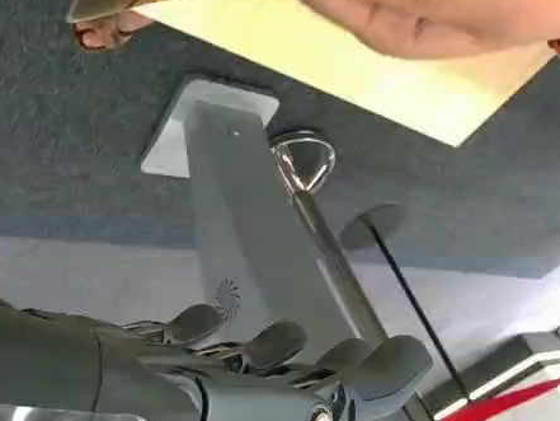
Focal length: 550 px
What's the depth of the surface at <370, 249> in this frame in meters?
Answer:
Approx. 2.56 meters
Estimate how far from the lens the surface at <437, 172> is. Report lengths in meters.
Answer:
Approx. 2.24 meters
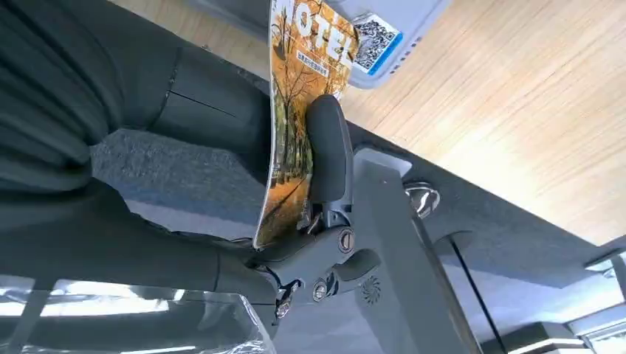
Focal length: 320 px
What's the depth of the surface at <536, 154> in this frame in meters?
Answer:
Approx. 0.26 meters
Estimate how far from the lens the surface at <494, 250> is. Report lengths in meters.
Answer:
Approx. 2.37 meters
